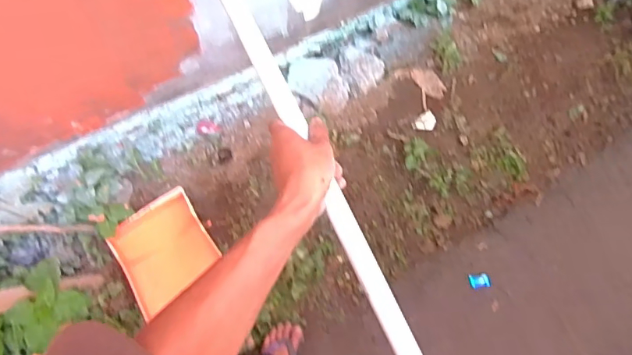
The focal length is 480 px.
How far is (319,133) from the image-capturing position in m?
0.532

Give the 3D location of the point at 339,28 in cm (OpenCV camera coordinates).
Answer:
(8.3, -54.1, 170.7)

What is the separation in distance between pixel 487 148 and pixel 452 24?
48.7 cm

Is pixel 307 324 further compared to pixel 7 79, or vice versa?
pixel 307 324

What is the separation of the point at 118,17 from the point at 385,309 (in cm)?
111.8

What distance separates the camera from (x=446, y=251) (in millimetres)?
1557

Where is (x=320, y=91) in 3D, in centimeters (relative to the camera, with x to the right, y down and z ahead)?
(1.1, -30.2, 165.9)

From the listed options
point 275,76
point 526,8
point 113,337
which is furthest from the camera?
point 526,8

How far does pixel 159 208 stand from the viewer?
1493mm

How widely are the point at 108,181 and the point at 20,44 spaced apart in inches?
19.66

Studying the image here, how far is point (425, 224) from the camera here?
1580mm

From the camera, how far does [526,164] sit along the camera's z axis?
1.648m

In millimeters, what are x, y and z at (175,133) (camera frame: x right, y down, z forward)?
(-498, -155, 1646)

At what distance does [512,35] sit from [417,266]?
0.929 m

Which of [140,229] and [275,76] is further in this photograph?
[140,229]

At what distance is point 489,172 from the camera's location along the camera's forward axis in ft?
5.330

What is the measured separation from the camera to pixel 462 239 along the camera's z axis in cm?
157.0

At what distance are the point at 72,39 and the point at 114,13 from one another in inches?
5.42

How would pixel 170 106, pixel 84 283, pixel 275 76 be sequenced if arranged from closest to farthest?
pixel 275 76
pixel 84 283
pixel 170 106

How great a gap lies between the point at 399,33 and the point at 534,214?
761 millimetres

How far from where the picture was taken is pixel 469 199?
160.3 cm

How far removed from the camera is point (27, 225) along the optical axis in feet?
4.758

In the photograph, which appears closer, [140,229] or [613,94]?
[140,229]
